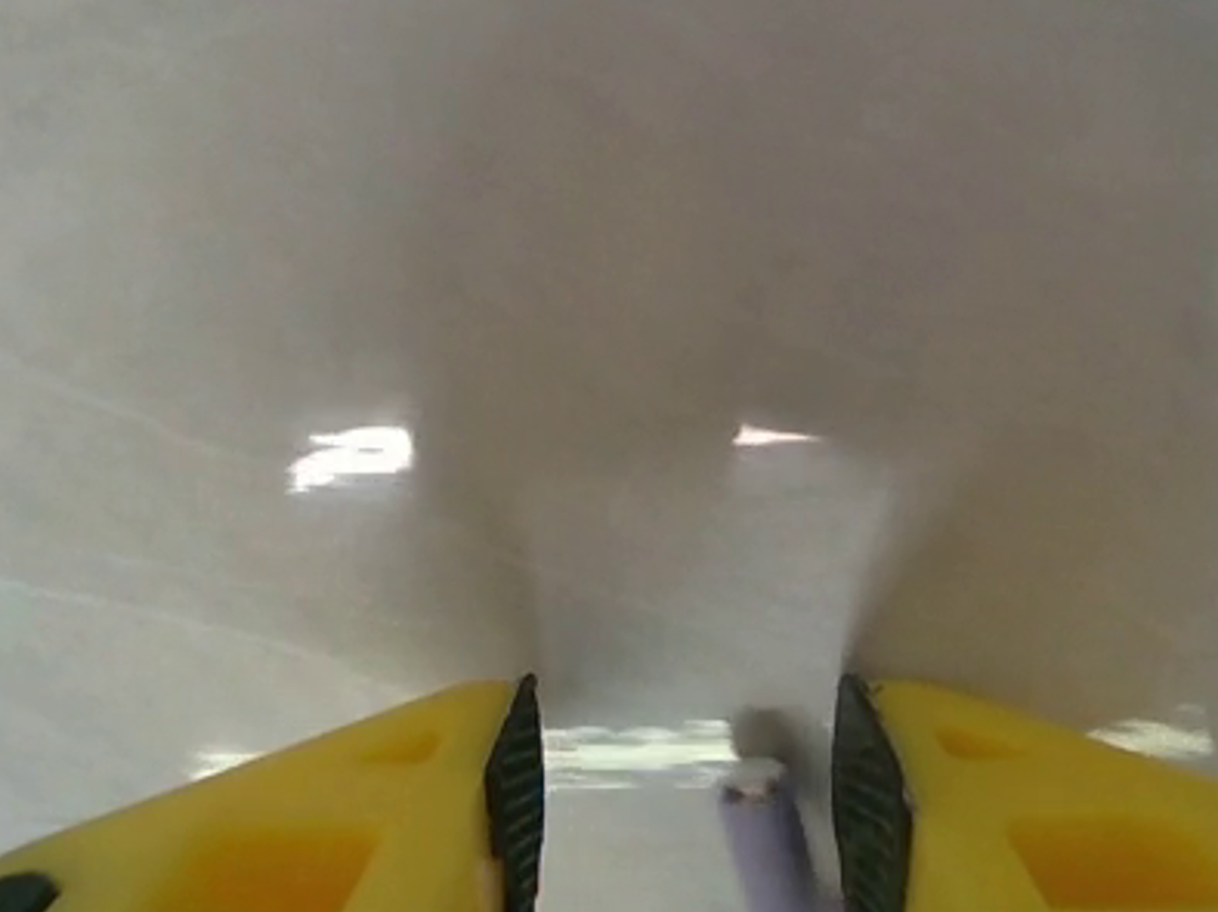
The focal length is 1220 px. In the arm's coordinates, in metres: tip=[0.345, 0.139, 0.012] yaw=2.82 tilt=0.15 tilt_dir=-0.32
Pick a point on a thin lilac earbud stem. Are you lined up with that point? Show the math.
Thin lilac earbud stem: pixel (777, 885)
Going straight down, the gripper lands at: (688, 727)
Offset right in the image ≈ 0.007 m
Offset up in the image ≈ -0.015 m
Image right, in the arm's axes = (cos(yaw), sin(yaw)) = (cos(2.82), sin(2.82)) = (-0.949, 0.316)
Image up, in the arm's axes = (-sin(yaw), cos(yaw)) = (-0.316, -0.949)
Move = offset right · image right + offset up · image up = 0.007 · (-0.949, 0.316) + (-0.015) · (-0.316, -0.949) = (-0.002, 0.016) m
New position = tip + move = (0.345, 0.139) + (-0.002, 0.016) = (0.343, 0.155) m
Distance to move = √((-0.002)² + 0.016²) = 0.016 m
Lined up (within 0.02 m)? 0.016 < 0.02, so yes
